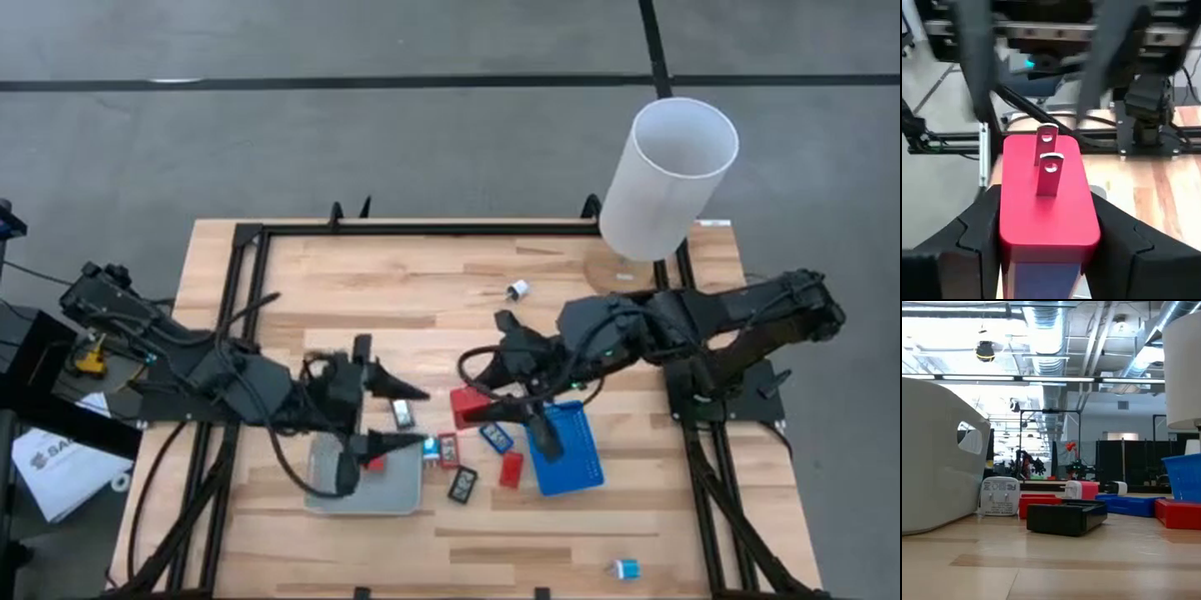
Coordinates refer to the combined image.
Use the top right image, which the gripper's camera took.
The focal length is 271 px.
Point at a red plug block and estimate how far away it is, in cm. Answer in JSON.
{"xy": [1044, 203], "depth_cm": 7.9}
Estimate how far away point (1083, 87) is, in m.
0.14
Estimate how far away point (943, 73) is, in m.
3.38
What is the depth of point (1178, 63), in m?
0.18
